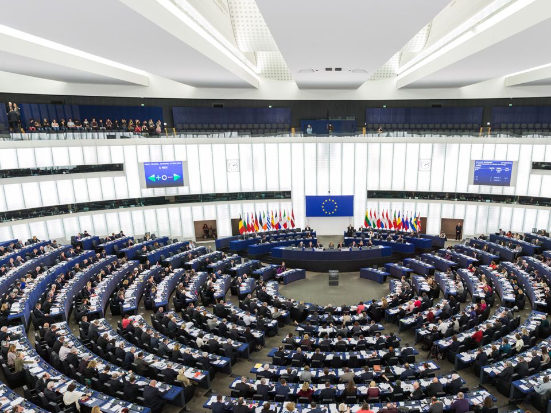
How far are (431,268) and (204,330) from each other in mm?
13251

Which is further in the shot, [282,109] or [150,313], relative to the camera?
[282,109]

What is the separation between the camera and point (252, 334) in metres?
16.9

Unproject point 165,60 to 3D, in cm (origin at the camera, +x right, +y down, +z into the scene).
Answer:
(-516, -702, 2336)

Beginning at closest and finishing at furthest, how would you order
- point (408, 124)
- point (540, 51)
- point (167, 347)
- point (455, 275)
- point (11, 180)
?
1. point (167, 347)
2. point (540, 51)
3. point (455, 275)
4. point (11, 180)
5. point (408, 124)

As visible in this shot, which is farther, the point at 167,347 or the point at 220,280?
the point at 220,280

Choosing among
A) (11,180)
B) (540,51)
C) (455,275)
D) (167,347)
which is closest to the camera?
(167,347)

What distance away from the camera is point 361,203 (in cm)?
3677

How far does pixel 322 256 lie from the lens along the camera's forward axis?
89.1 feet

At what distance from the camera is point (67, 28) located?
1711 centimetres

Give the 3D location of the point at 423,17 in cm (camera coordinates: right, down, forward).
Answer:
(503, -628, 1480)

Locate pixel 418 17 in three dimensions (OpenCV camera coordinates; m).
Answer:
(4.85, -6.27, 14.82)

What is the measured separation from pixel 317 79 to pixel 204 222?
14.3m

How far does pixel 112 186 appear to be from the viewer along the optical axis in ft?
115

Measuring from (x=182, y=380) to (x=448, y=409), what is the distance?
7674 millimetres

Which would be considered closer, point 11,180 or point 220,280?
point 220,280

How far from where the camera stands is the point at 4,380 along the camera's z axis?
1508 centimetres

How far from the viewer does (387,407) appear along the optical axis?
35.3 ft

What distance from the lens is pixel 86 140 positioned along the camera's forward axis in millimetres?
33752

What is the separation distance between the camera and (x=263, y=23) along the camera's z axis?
79.1ft

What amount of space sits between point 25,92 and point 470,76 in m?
30.1

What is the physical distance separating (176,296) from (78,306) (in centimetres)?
390

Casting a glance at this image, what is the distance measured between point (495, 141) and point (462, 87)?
6.19 metres
